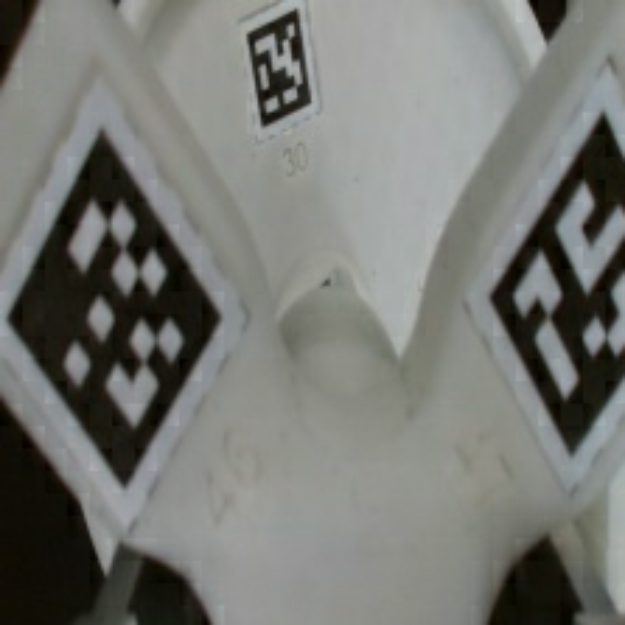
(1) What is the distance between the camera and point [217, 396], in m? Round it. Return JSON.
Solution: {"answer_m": 0.05}
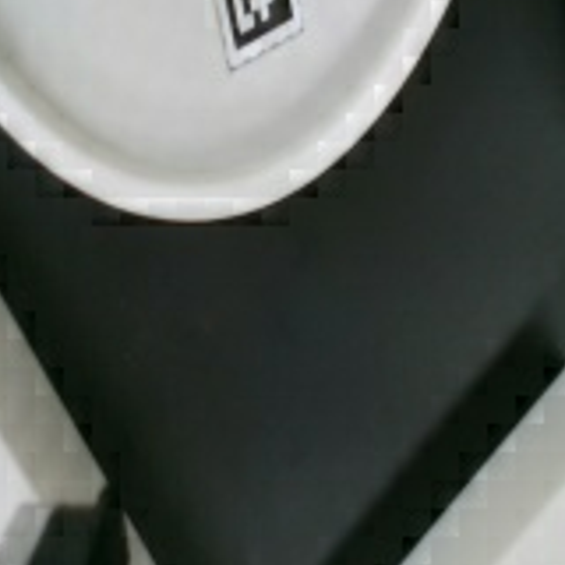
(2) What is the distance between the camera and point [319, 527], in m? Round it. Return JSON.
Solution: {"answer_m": 0.21}
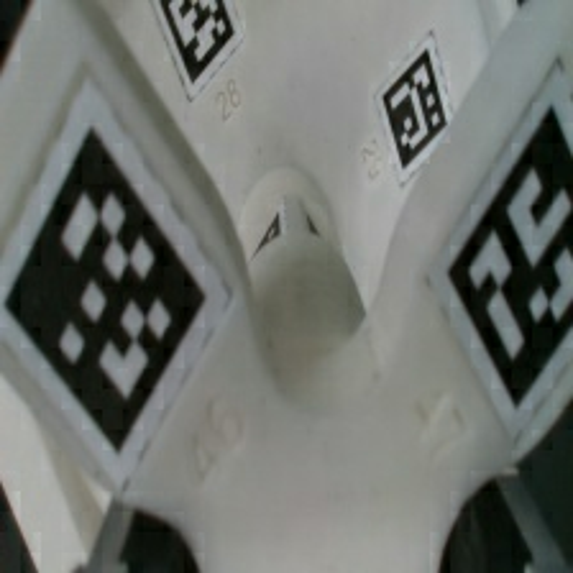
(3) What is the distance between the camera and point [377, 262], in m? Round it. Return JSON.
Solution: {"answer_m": 0.18}
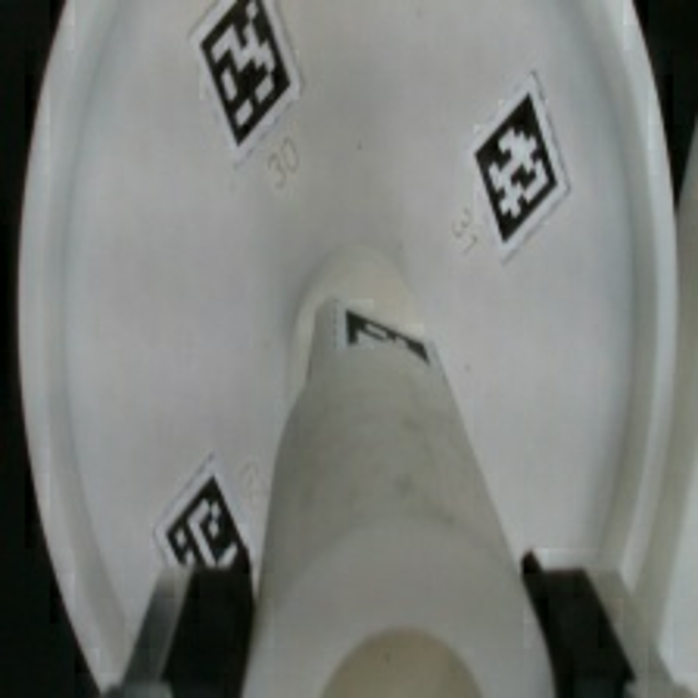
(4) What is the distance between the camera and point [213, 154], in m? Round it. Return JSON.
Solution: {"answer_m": 0.16}
